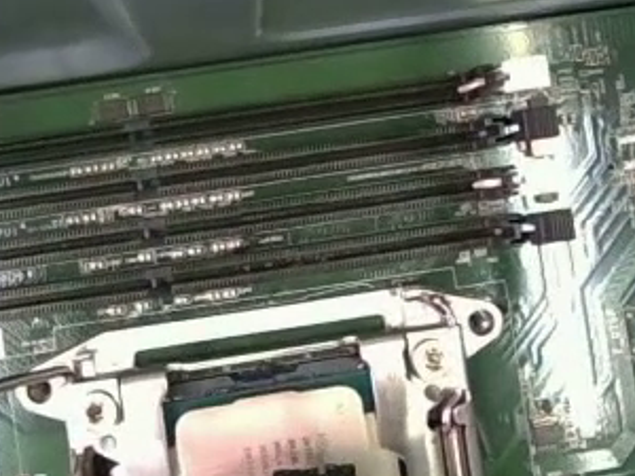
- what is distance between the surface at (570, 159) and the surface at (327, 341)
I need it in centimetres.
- 6.6 cm
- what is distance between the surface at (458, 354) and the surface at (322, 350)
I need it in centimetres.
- 2.8 cm
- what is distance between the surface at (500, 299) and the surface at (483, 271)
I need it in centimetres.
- 0.7 cm
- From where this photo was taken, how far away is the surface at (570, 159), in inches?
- 7.2 in
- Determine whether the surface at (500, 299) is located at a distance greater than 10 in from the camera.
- no
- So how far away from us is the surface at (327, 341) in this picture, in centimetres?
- 17.7 cm
